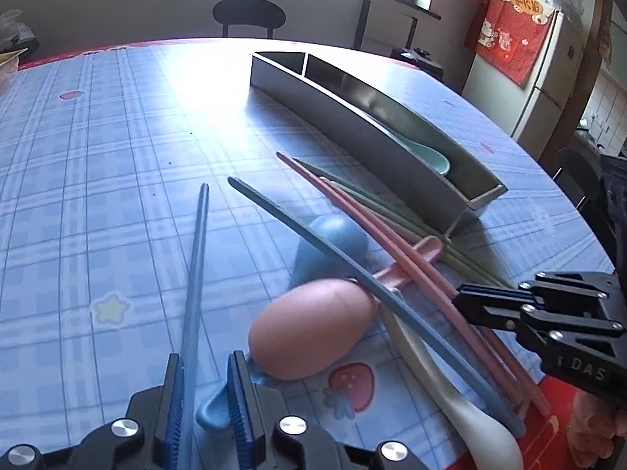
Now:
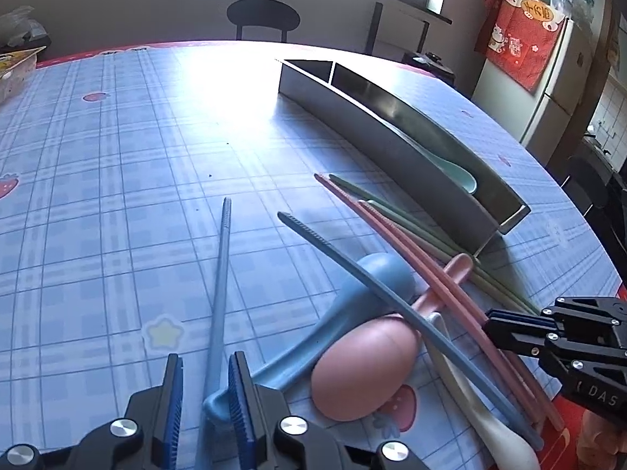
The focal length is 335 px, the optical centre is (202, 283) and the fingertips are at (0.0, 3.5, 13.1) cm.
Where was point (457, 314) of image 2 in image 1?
[427, 290]
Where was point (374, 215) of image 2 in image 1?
[333, 194]
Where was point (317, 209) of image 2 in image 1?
[276, 191]
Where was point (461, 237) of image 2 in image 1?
[431, 217]
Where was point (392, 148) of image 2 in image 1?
[359, 132]
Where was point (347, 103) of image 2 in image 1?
[314, 90]
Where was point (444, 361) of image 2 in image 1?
[405, 341]
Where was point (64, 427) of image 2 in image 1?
[14, 396]
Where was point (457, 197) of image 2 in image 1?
[426, 177]
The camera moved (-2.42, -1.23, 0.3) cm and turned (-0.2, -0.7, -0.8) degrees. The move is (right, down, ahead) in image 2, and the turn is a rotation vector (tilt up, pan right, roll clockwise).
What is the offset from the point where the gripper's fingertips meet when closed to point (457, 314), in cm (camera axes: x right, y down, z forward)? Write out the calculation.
Same point in image 1: (427, 290)
Lens distortion: too large to triangulate
Estimated depth ≈ 15.2 cm
Right of the camera ≈ 14.8 cm
Down from the camera ≈ 1.8 cm
Offset = (right, down, depth) - fingertips = (14.8, 1.8, 15.2) - (0.0, 3.5, 13.1) = (14.8, -1.7, 2.1) cm
Between the fingers? no
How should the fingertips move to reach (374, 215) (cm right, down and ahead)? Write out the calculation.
Same point in image 1: (333, 194)
Lens distortion: too large to triangulate
Estimated depth ≈ 18.8 cm
Right of the camera ≈ 10.9 cm
Down from the camera ≈ -4.3 cm
Offset = (right, down, depth) - fingertips = (10.9, -4.3, 18.8) - (0.0, 3.5, 13.1) = (10.9, -7.8, 5.7) cm
Between the fingers? no
